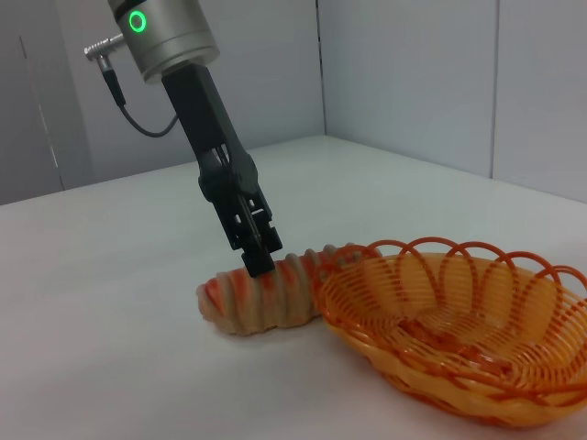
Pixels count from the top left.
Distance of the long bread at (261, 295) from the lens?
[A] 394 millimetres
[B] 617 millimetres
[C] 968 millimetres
A
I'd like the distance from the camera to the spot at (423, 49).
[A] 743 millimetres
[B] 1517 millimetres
A
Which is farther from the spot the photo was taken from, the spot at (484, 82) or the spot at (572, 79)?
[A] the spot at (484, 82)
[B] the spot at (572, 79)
A
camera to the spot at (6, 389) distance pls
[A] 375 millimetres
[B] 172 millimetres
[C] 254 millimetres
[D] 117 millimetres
A
